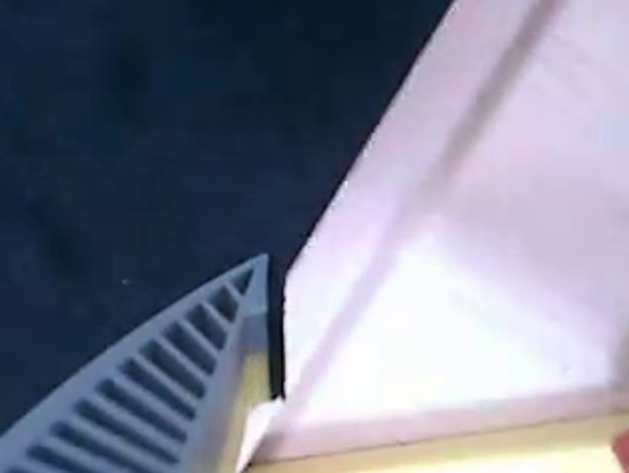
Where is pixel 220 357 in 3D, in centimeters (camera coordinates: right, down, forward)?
(-1.1, 1.4, 10.7)

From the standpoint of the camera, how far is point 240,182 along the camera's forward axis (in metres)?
0.15

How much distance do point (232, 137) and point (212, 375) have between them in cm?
5.4

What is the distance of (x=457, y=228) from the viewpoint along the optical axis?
0.14 metres

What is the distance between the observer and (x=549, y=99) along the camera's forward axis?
0.447 ft

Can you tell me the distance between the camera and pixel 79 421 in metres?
0.10

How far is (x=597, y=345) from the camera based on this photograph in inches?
5.65

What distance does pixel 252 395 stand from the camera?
4.63 inches

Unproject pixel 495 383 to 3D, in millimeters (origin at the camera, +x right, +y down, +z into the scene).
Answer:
(29, 23, 149)

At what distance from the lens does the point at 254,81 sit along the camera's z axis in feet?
0.48

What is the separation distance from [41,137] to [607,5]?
0.10m

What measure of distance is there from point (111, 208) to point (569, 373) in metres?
0.08

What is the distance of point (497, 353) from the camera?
0.15 m

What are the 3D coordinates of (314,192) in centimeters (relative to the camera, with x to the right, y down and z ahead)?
(0.0, -0.7, 14.9)

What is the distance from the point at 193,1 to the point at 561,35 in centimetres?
5.8

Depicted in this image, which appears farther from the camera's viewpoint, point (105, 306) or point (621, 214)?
point (105, 306)

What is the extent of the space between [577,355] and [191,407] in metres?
0.07

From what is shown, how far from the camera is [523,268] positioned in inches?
5.64

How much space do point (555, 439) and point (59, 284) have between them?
0.287ft

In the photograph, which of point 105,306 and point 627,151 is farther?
point 105,306
